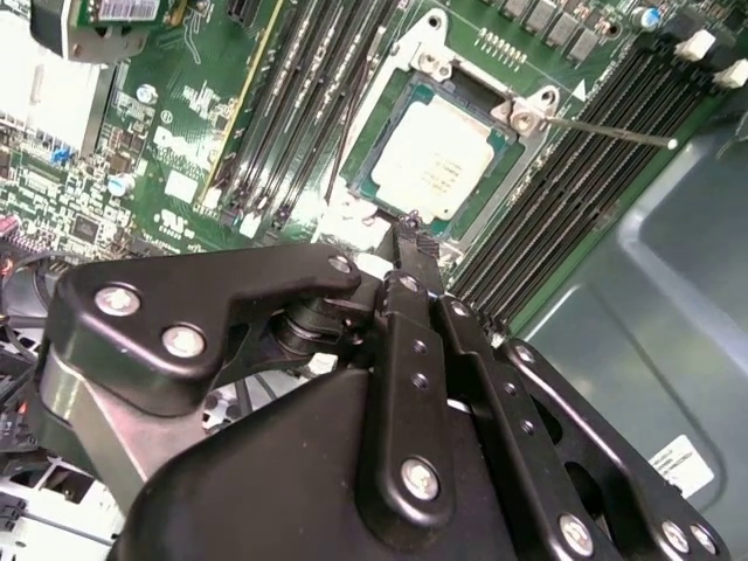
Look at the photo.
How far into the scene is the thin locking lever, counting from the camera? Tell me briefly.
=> 15.2cm, roughly.
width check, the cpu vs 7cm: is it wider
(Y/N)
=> N
